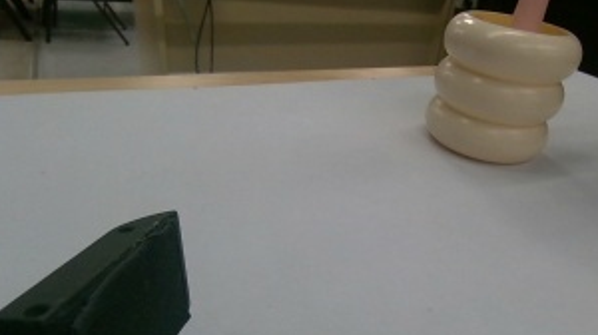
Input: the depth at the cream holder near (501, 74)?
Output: Maybe 30.8 cm.
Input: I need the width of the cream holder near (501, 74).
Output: 9.8 cm wide.
